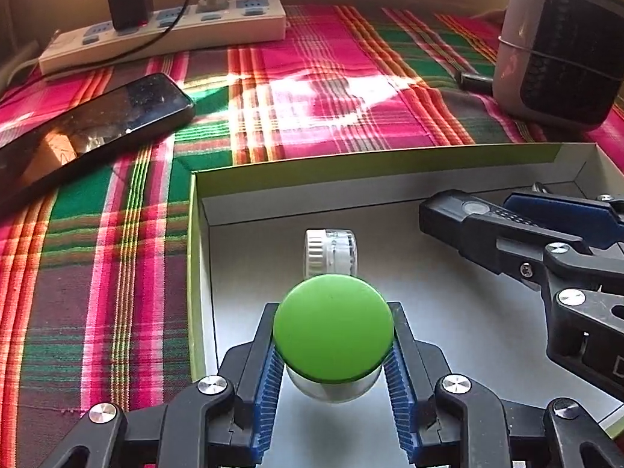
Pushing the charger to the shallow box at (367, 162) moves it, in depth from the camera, closer
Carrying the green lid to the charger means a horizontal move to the left in the frame.
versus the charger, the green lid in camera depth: closer
